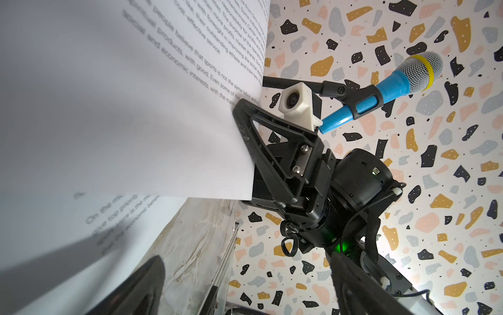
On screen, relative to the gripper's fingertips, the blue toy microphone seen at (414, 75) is higher.
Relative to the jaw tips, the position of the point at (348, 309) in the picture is lower.
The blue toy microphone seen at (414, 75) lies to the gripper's right.
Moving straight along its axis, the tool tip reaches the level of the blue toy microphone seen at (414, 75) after 211 millimeters.
